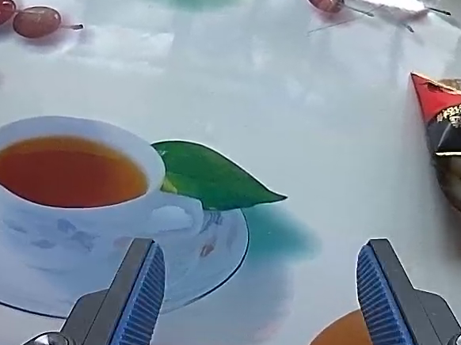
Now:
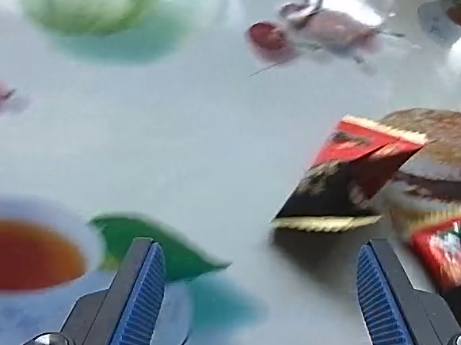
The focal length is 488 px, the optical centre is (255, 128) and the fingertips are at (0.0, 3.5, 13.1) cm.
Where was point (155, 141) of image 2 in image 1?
[216, 80]
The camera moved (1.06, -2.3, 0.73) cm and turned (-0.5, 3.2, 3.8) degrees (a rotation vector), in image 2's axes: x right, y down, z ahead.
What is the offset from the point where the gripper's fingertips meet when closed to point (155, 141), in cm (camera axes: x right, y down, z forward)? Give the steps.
In image 1: (216, 80)
Lens distortion: small
Without the rotation = (216, 80) rotated by (0.5, -3.2, -3.8) degrees = (185, 79)
Shift in y = 79 − 141 = -62 px
Pixels from centre = 79 − 128 = -49 px
Depth = (focal length × move down − pixels from centre × move ahead) / shift = (488 × (-2.3) − (-49) × 0.73) / (-62) = (-1122.4 − (-35.77)) / (-62) = -1086.63 / (-62) = 17.5 cm
Right of the camera = (x − centre x) × depth / focal length = (155 − 255) × 17.5 / 488 = -3.6 cm
Down from the camera = (y − centre y) × depth / focal length = (141 − 128) × 17.5 / 488 = 0.5 cm
Offset = (right, down, depth) − fingertips = (-3.6, 0.5, 17.5) − (0.0, 3.5, 13.1) = (-3.6, -3.0, 4.4) cm
Between the fingers? no
